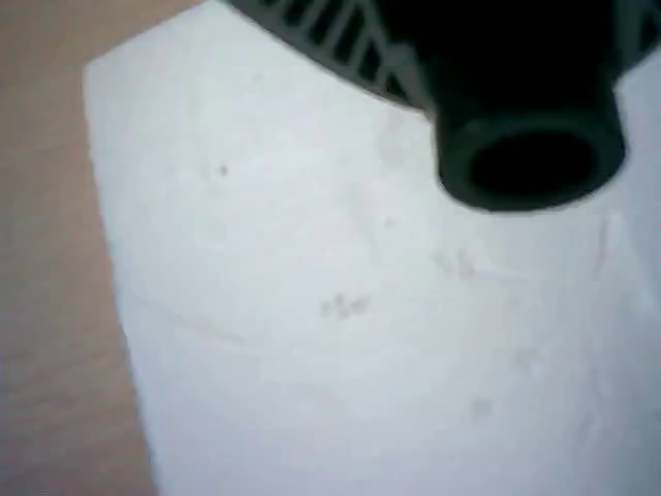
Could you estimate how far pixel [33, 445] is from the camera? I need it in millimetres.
Looks like 258 mm.

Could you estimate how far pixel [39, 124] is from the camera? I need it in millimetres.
Looks like 207 mm.

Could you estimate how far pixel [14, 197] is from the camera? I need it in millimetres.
Looks like 217 mm.

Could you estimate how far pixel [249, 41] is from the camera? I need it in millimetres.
Looks like 195 mm.

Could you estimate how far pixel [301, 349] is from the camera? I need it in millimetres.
Looks like 238 mm.

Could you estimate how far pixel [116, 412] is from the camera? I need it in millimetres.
Looks like 251 mm.

